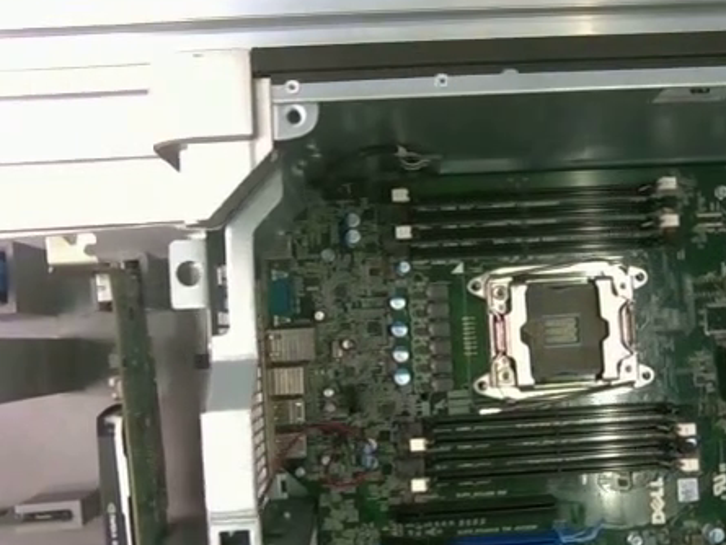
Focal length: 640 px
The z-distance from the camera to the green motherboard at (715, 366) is 35.4 cm.
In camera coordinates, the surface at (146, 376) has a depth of 32.4 cm.
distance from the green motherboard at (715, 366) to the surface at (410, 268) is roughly 18.3 cm
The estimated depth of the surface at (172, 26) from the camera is 40.0 cm.
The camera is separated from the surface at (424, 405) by 35.4 cm.
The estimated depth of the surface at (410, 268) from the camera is 36.0 cm.
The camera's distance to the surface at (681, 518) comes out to 34.6 cm.
